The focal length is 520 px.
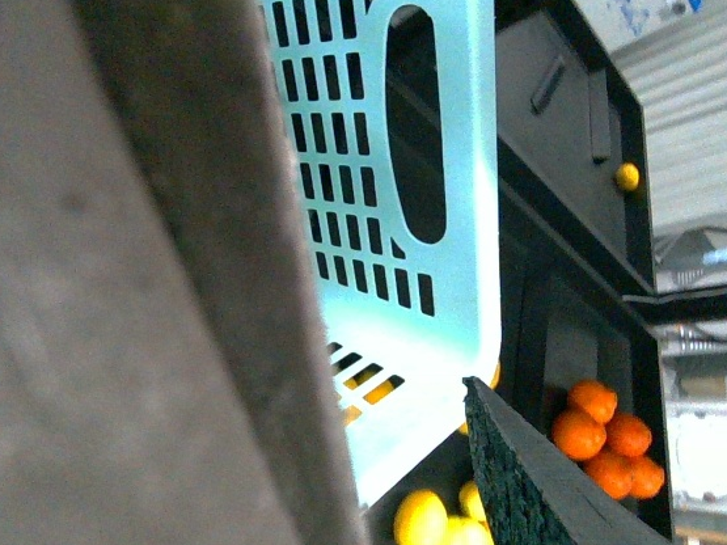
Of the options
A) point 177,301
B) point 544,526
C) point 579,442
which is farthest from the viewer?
point 579,442

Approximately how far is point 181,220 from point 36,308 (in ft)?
0.102

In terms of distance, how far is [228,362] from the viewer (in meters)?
0.107

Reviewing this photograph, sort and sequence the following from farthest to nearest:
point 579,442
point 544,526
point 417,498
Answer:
point 579,442, point 417,498, point 544,526

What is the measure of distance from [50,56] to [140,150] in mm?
21

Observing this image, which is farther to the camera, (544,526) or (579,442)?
(579,442)

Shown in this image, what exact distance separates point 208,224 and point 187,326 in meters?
0.022

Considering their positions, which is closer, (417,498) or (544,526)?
(544,526)

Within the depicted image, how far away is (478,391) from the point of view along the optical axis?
0.318 feet

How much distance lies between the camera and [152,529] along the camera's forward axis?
90mm

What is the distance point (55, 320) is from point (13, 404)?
0.014 metres

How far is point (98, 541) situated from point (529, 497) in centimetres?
6.8

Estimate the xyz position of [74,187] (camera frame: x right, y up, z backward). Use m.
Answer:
(-0.049, 0.014, -0.088)

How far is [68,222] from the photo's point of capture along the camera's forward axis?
0.087 m

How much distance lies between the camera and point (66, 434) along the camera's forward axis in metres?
0.082

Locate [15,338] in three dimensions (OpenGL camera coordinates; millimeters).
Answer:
(-54, -10, -79)

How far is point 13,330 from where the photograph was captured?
3.11 inches

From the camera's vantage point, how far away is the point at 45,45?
8.5 cm

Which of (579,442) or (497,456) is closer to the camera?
(497,456)

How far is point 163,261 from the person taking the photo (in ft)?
0.324

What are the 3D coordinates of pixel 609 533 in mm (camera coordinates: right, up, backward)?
(30, -32, -64)

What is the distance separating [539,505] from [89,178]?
0.089 meters

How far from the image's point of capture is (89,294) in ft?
0.288
